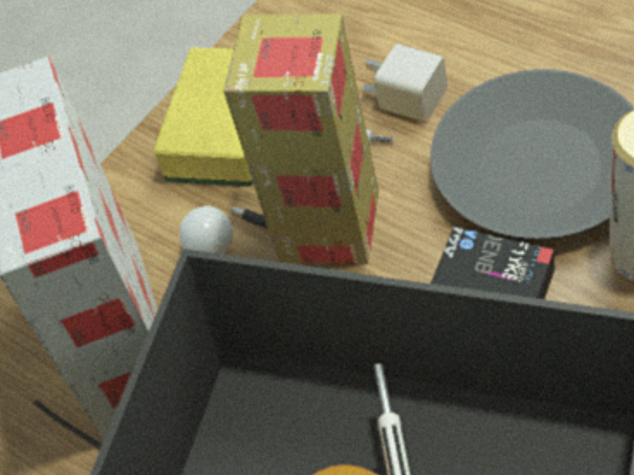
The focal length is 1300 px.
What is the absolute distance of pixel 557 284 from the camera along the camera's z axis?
2.988ft

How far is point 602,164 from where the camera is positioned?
960 mm

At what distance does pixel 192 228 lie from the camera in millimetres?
946

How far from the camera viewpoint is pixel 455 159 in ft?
3.195

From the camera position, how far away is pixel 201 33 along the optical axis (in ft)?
6.968

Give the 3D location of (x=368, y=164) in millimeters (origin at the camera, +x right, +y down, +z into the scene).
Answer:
(38, -53, 941)

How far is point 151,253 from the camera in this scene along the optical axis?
0.987 metres

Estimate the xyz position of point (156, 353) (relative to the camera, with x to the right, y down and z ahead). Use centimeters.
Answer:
(-9.8, 7.1, 80.2)

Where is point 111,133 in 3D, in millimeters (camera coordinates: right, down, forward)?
(-319, -161, 2024)

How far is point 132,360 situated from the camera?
0.833 m

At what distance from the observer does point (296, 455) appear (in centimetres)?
86.4

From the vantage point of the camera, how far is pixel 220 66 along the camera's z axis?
1.038 metres
